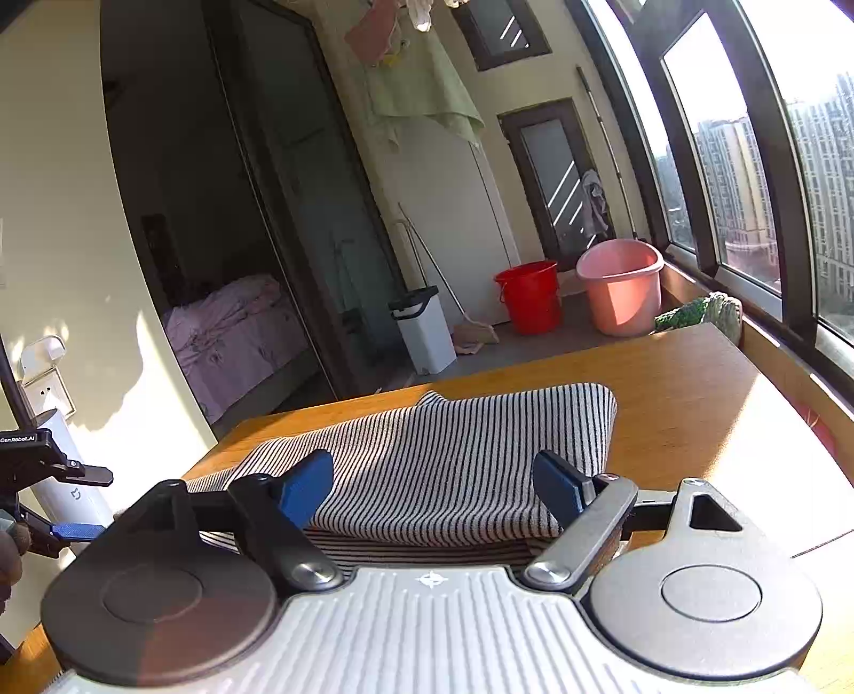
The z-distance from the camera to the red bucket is 1.92 m.
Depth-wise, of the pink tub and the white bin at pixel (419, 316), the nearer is the pink tub.
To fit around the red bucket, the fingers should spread 0.28 m.
